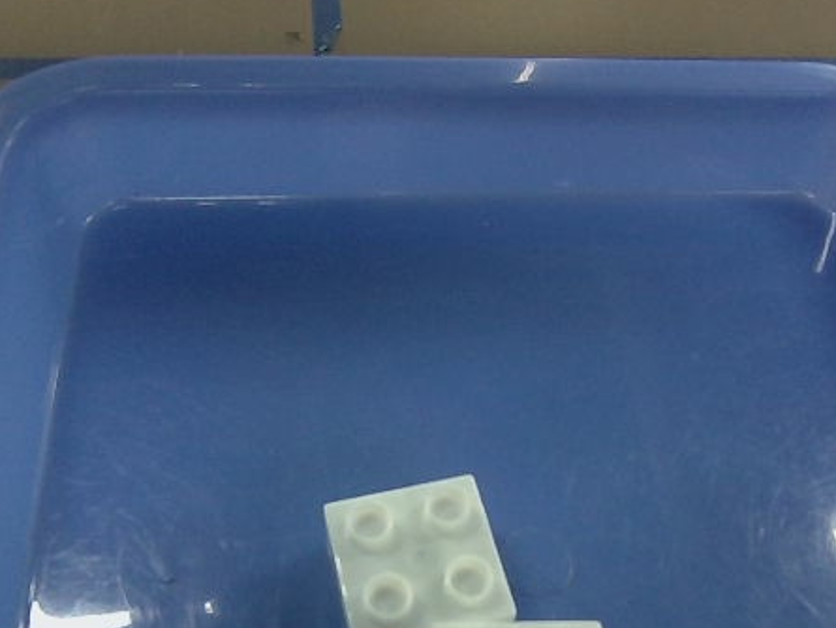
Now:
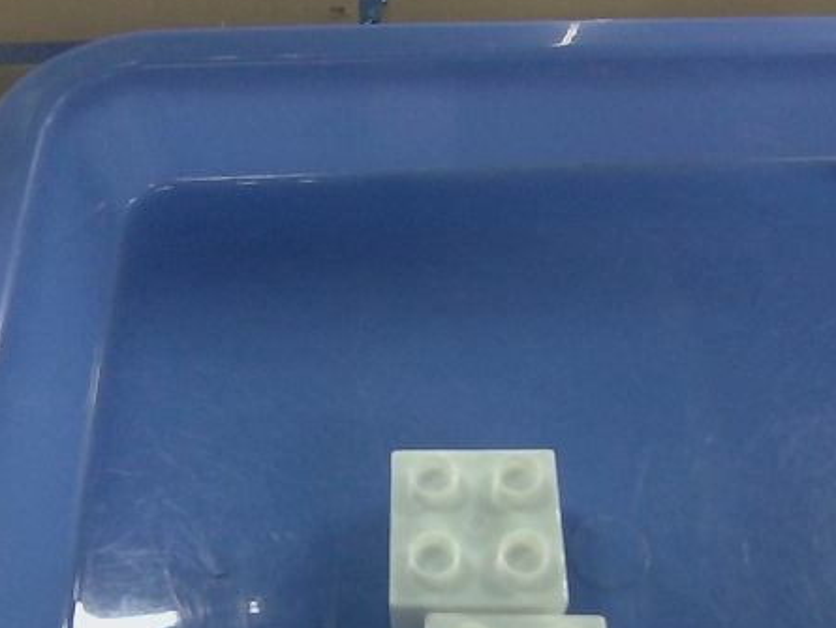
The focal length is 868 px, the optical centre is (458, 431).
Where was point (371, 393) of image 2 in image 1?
[317, 409]
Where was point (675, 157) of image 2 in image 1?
[610, 188]
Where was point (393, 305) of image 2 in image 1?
[340, 325]
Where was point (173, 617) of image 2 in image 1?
[125, 619]
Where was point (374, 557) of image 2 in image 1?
[317, 564]
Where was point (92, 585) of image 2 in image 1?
[48, 589]
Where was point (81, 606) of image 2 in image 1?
[37, 608]
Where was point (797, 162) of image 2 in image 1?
[723, 195]
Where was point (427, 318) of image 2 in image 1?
[372, 338]
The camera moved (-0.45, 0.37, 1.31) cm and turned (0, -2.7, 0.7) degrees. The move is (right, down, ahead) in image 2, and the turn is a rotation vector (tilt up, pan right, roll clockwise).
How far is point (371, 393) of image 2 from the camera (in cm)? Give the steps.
Same point in image 1: (317, 409)
Lens distortion: small
Corrected for the turn = (317, 409) rotated by (0, 2.7, -0.7) degrees = (358, 411)
Disparity in y = 411 - 393 = 18 px
Pixels from centre = 411 - 431 = -20 px
Depth = (focal length * move down - pixels from centre * move ahead) / disparity = (868 * 0.37 - (-20) * 1.31) / 18 = (321.16 - (-26.2)) / 18 = 347.36 / 18 = 19.3 cm
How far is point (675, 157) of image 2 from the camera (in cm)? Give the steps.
Same point in image 1: (610, 188)
Lens distortion: small
Corrected for the turn = (610, 188) rotated by (0, 2.7, -0.7) degrees = (650, 184)
Disparity in y = 184 - 157 = 27 px
Pixels from centre = 184 - 431 = -247 px
Depth = (focal length * move down - pixels from centre * move ahead) / disparity = (868 * 0.37 - (-247) * 1.31) / 27 = (321.16 - (-323.57)) / 27 = 644.73 / 27 = 23.9 cm
